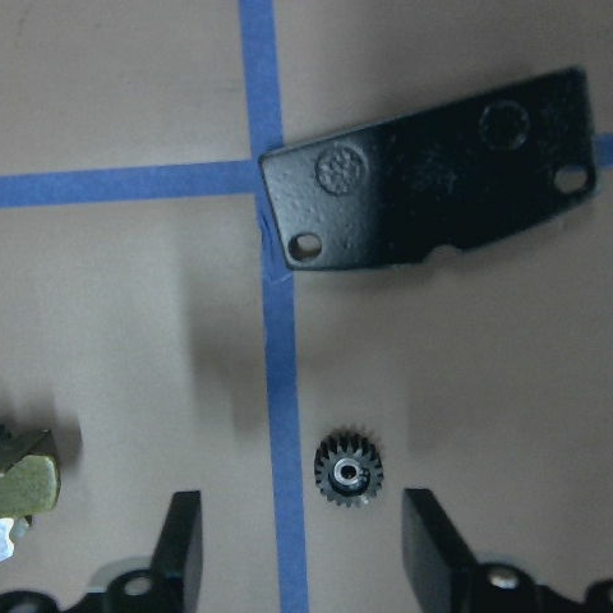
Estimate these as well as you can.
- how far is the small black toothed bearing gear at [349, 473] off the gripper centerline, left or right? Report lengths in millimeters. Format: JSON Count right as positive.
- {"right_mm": 17}
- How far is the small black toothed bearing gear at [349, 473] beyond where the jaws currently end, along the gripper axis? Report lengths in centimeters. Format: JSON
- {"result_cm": 2.9}
